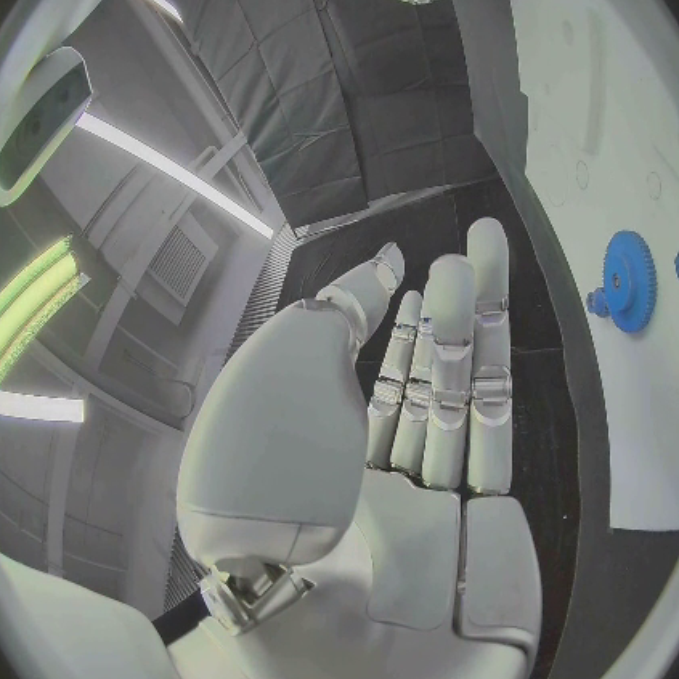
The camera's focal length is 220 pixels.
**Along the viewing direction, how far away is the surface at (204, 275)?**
The camera is 5.1 ft from the surface at (204, 275).

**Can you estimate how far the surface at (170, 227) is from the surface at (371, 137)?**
It comes to 4.7 ft.

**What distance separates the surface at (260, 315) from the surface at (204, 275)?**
It's about 2.5 ft.

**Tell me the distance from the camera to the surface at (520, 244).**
Maybe 2.1 ft.

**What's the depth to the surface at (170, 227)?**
About 4.0 ft from the camera.

